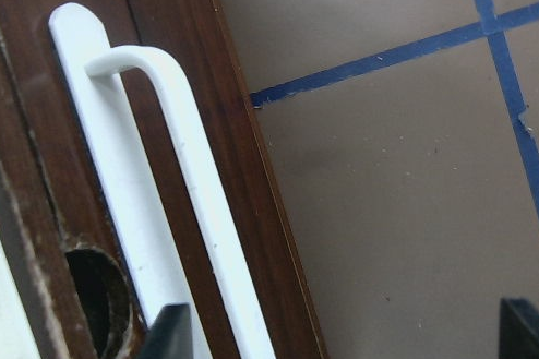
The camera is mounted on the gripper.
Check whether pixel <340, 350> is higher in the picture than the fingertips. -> no
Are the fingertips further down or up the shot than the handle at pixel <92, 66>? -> down
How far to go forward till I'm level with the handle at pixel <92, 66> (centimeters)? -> around 2.2 centimeters
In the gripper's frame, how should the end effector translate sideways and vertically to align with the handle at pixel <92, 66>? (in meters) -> left by 0.086 meters; up by 0.077 meters
